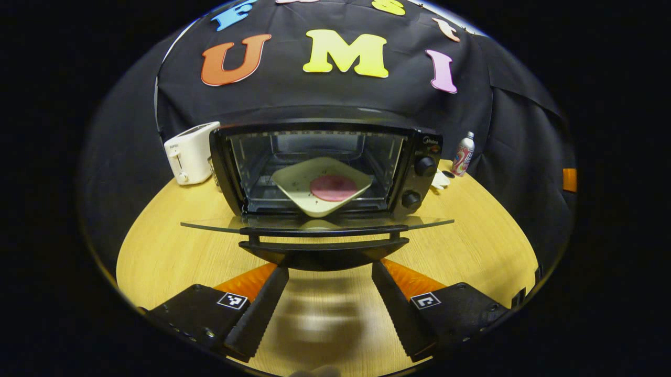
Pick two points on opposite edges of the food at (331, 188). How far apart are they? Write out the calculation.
Actual size ≈ 7.4 cm
Opposite edges: (310, 188), (356, 188)
Size in the image = 356 - 310 = 46 px
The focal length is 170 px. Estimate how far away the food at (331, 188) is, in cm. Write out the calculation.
Depth = focal length × actual size / size in the image = 170 × 7.4 / 46 = 27.3 cm
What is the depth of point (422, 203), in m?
0.336
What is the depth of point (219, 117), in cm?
47.9
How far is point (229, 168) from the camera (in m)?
0.205
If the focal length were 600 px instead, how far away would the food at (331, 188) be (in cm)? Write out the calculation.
Depth = focal length × actual size / size in the image = 600 × 7.4 / 46 = 96.5 cm
